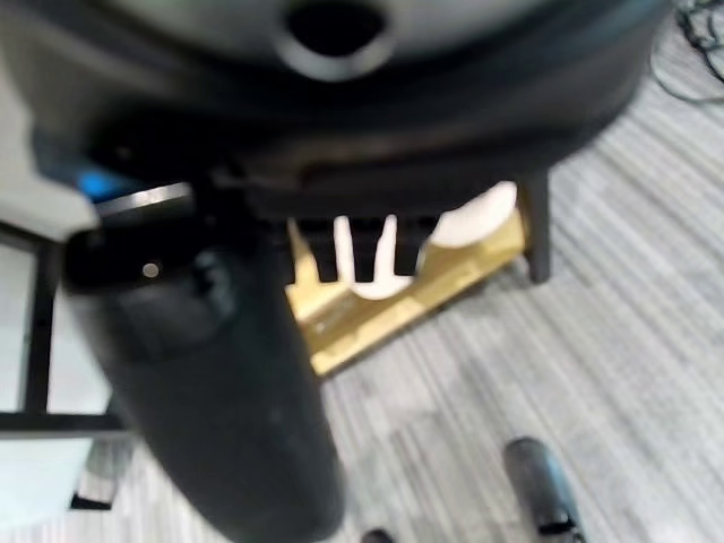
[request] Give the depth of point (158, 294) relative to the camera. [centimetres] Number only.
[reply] 4.5
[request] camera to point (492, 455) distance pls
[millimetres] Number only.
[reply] 488
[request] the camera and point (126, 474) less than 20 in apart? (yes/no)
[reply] No
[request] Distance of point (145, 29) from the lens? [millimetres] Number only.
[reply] 35
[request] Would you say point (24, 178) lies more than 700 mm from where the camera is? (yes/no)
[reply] No
